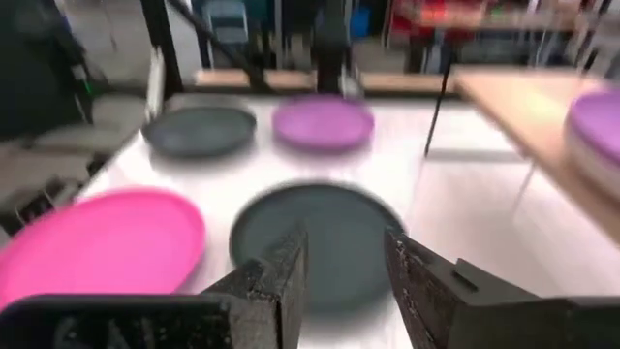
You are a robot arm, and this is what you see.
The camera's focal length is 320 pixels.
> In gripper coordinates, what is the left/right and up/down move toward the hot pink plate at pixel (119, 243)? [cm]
22.6 cm left, then 13.8 cm down.
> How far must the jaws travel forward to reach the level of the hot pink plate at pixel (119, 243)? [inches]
8.1 in.
